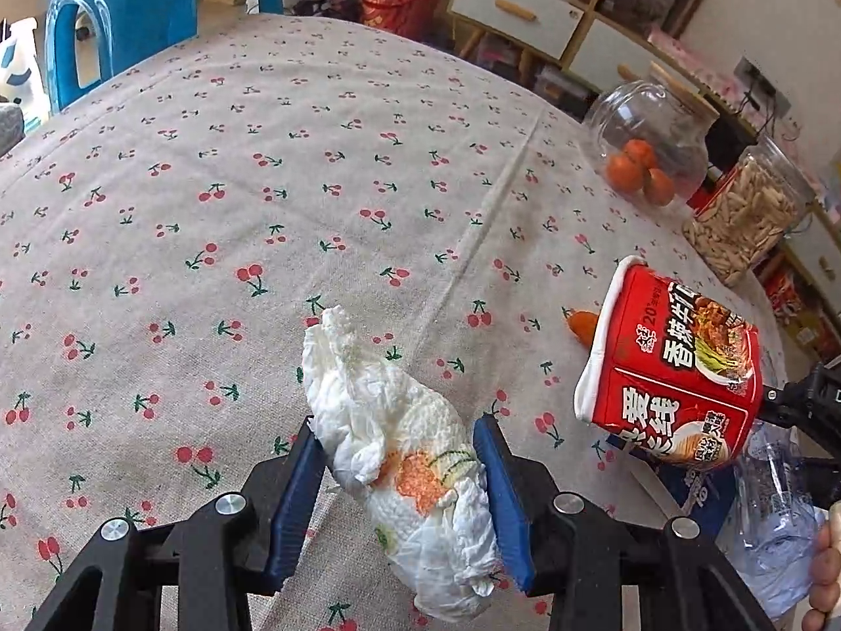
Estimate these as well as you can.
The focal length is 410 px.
When adding a border on one side to centre the cup, which side gets the border, left or right?
(A) left
(B) right
=> B
Poking the cup so it moves away from the image's vertical centre line: left or right side?
(A) right
(B) left
=> B
